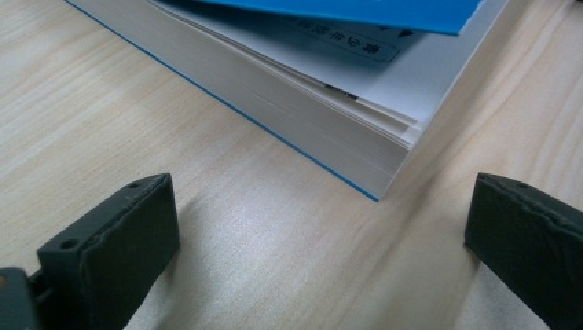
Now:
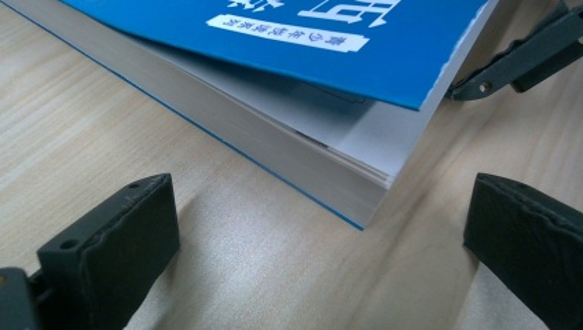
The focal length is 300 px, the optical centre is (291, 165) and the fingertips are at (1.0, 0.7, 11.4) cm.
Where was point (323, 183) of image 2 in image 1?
[342, 154]
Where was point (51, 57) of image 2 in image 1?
[83, 34]
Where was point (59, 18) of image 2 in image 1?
out of view
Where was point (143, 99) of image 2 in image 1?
[170, 75]
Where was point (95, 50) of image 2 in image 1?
[127, 27]
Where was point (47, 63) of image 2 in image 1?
[80, 40]
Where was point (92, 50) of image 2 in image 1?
[124, 27]
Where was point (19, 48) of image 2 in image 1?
[54, 26]
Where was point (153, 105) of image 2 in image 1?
[179, 80]
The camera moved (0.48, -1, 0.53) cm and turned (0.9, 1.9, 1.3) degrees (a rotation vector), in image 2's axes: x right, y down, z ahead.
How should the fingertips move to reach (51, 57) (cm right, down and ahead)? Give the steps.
Match in image 1: (83, 34)
Lens distortion: small
With the camera's turn undone = (83, 34) rotated by (-0.9, -1.9, -1.3) degrees = (66, 41)
Disparity in y = 41 − 57 = -16 px
Pixels from centre = 41 − 165 = -124 px
Depth = (focal length × move down − pixels from centre × move ahead) / disparity = (300 × (-1) − (-124) × 0.53) / (-16) = (-300 − (-65.72)) / (-16) = -234.28 / (-16) = 14.6 cm
Right of the camera = (x − centre x) × depth / focal length = (51 − 291) × 14.6 / 300 = -11.7 cm
Down from the camera = (y − centre y) × depth / focal length = (57 − 165) × 14.6 / 300 = -5.3 cm
From the fingertips = (right, down, depth) − fingertips = (-11.7, -5.3, 14.6) − (1.0, 0.7, 11.4) = (-12.7, -6.0, 3.2) cm
If I closed now, would that point be between the fingertips? no
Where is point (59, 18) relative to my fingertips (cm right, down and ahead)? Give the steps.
Match in image 1: out of view, so can't triangulate
Depth ≈ 12.5 cm
Right of the camera ≈ -9.8 cm
Down from the camera ≈ -6.2 cm
From the fingertips = (right, down, depth) − fingertips = (-9.8, -6.2, 12.5) − (1.0, 0.7, 11.4) = (-10.8, -6.9, 1.1) cm
If I closed now, would that point be between the fingertips? no
